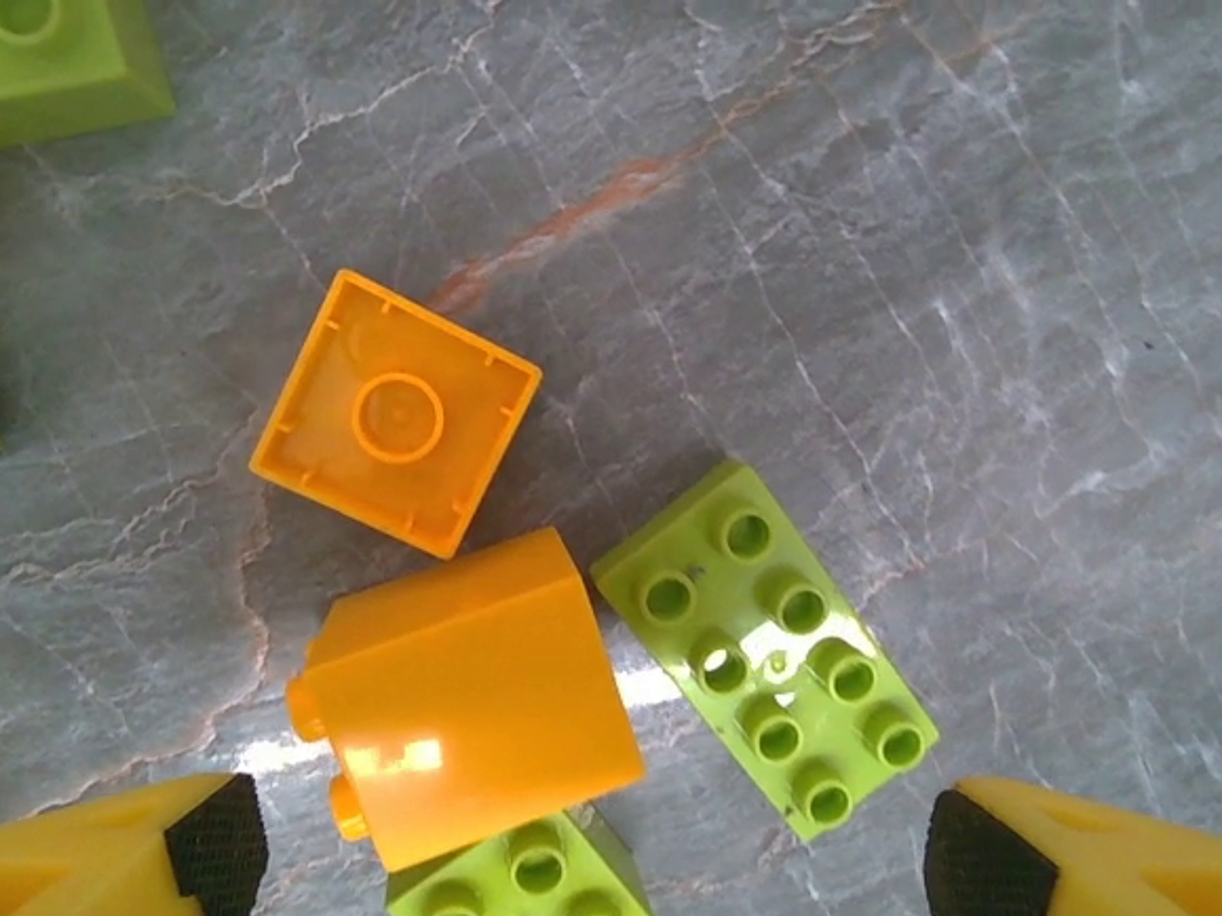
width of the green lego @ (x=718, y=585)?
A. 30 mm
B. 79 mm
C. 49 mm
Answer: A.
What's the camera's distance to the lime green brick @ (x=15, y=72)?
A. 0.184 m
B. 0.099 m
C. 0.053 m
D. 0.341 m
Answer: B.
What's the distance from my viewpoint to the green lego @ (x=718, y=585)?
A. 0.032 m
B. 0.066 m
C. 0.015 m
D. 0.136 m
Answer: D.
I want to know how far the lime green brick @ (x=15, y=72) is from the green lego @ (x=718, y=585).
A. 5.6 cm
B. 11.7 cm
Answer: B.
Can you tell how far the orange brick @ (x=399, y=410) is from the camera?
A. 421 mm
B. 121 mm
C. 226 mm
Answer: B.
